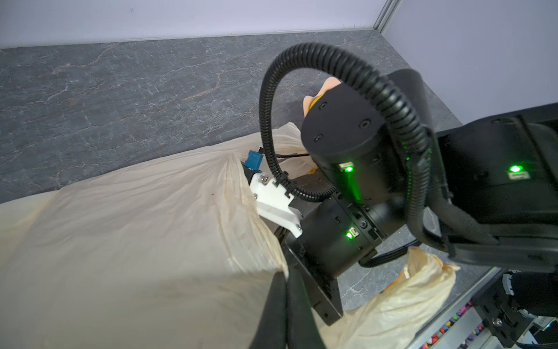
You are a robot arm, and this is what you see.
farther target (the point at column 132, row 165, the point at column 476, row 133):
point at column 132, row 165
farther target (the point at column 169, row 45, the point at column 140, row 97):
point at column 169, row 45
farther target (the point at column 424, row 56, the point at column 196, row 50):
point at column 424, row 56
